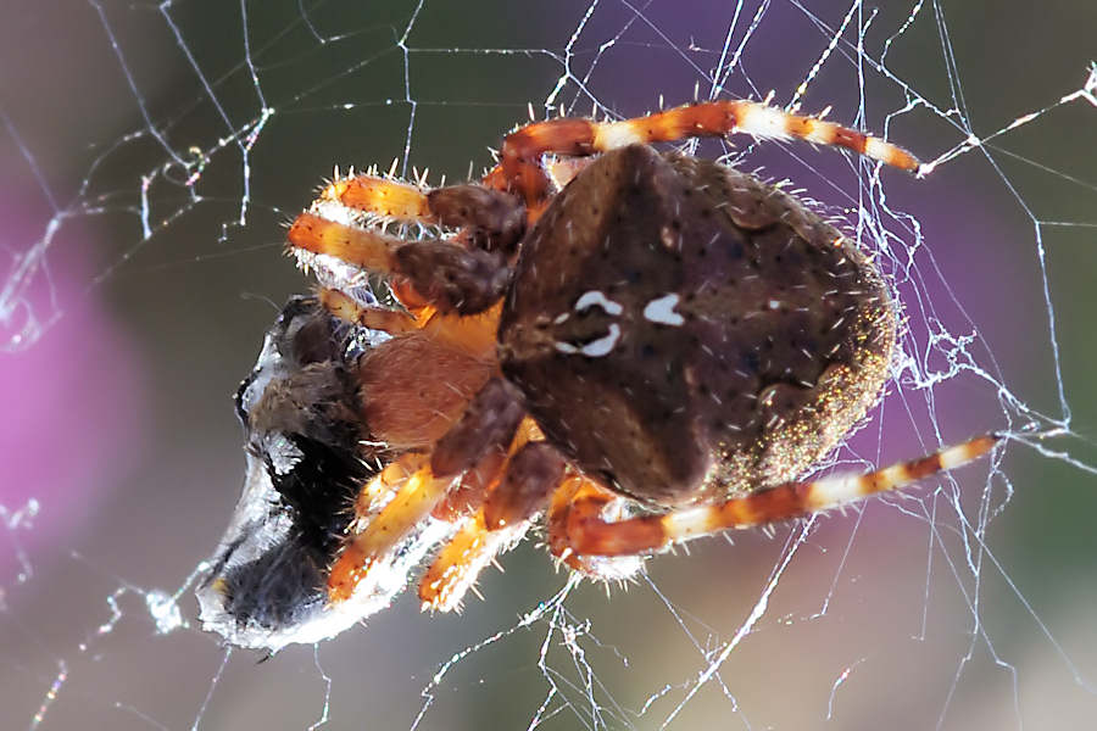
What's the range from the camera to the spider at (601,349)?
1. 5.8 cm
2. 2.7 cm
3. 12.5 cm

2. 2.7 cm

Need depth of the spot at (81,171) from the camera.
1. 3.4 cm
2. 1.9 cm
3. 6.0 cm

1. 3.4 cm

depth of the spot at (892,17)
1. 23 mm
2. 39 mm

2. 39 mm

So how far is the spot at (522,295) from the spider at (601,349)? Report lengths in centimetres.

0.3 cm

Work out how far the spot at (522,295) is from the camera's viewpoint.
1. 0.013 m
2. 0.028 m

2. 0.028 m

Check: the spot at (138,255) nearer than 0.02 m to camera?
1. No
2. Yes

1. No

